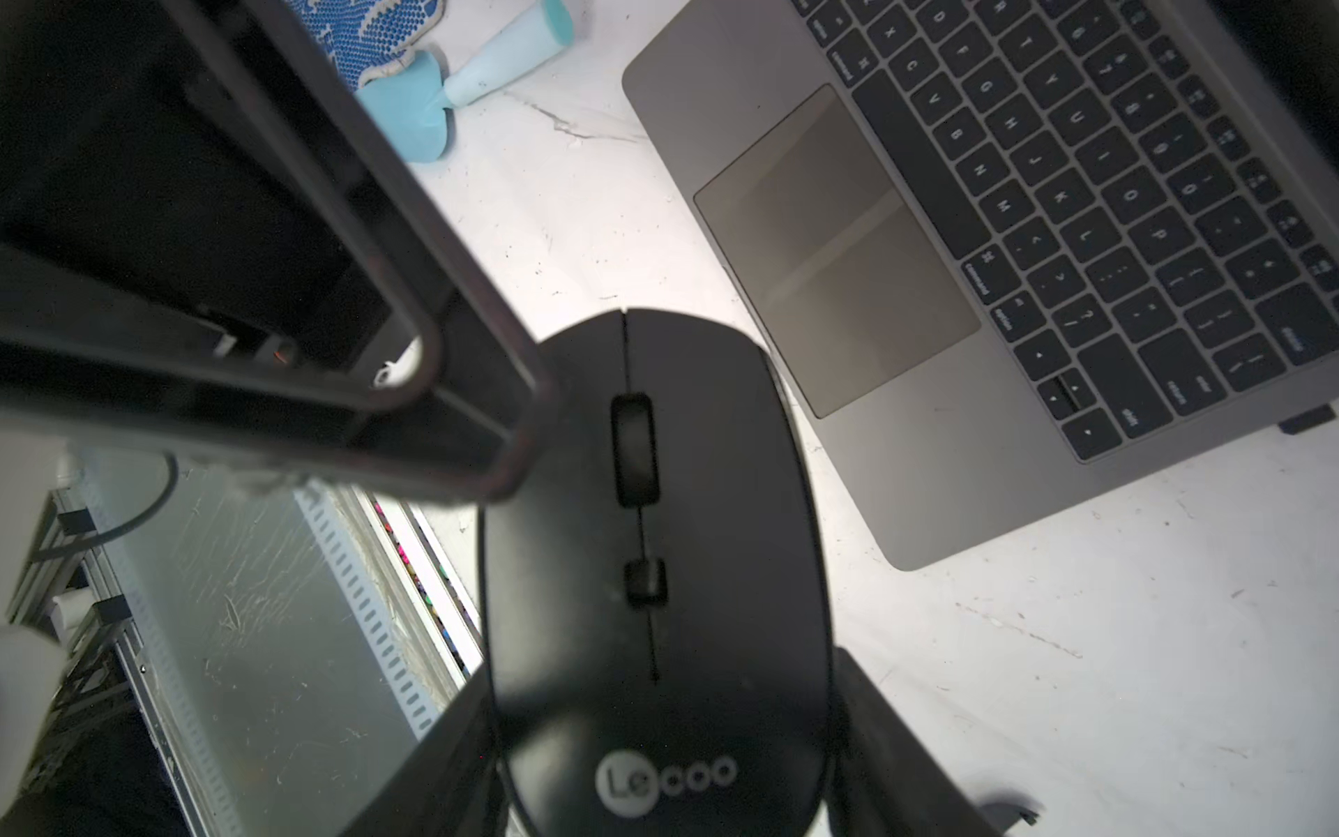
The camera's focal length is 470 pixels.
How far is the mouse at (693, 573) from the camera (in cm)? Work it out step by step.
Real span ≈ 5.5 cm
Edges: (481, 589), (822, 564)
Apparent span = √((822 − 481)² + (589 − 564)²) = 342 px
Depth = focal length × real span ÷ apparent span = 470 × 5.5 ÷ 342 = 7.6 cm
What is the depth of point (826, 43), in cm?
23.6
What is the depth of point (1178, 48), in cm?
18.7
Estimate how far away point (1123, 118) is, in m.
0.195
